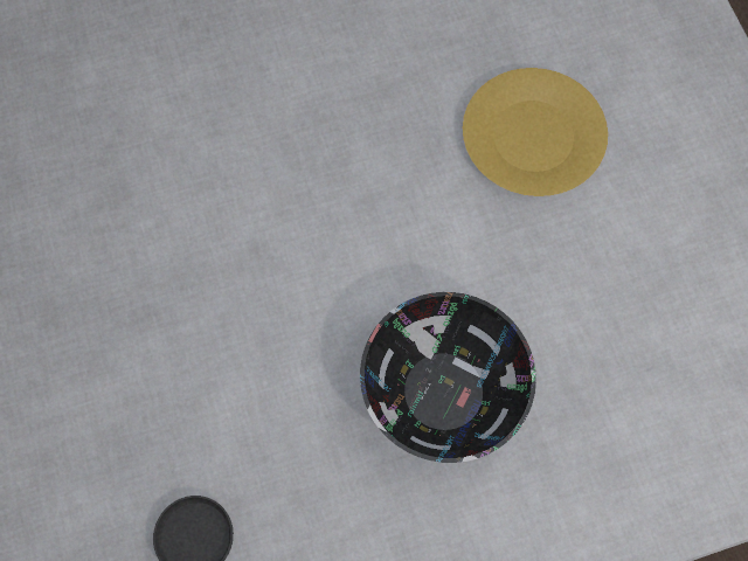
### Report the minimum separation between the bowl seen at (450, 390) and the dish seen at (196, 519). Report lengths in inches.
6 inches

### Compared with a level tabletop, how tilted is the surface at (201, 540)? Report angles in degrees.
0 degrees

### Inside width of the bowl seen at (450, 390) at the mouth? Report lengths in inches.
6 inches

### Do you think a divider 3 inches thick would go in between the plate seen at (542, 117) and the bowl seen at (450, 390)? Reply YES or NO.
YES

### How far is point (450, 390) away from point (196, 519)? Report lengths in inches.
10 inches

